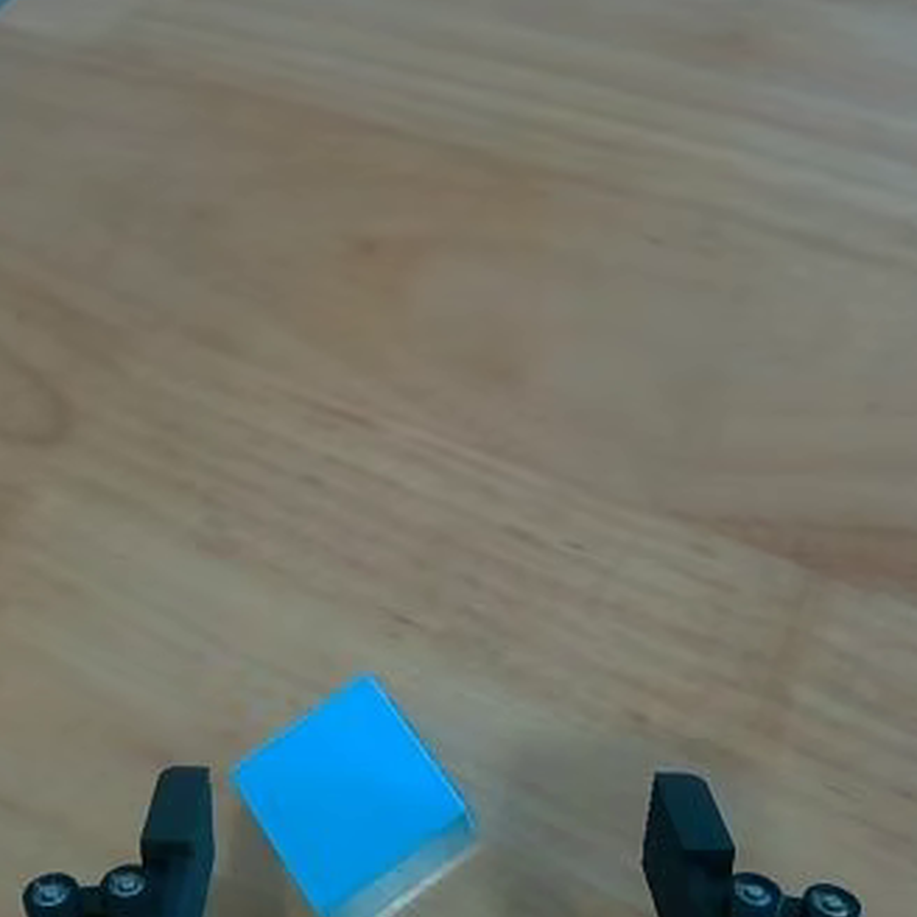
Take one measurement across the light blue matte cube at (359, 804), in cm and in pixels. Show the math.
Real size ≈ 3.0 cm
Edge pixels: (284, 859), (429, 755)
Size in the image = √((429 − 284)² + (859 − 755)²) = 178 px
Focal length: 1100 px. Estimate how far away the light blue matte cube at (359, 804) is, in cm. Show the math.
Depth = focal length × real size / size in the image = 1100 × 3.0 / 178 = 18.5 cm
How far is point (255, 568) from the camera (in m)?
0.241
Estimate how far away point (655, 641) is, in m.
0.220
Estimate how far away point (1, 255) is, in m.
0.291
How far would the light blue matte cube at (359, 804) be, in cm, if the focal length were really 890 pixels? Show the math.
Depth = focal length × real size / size in the image = 890 × 3.0 / 178 = 15.0 cm
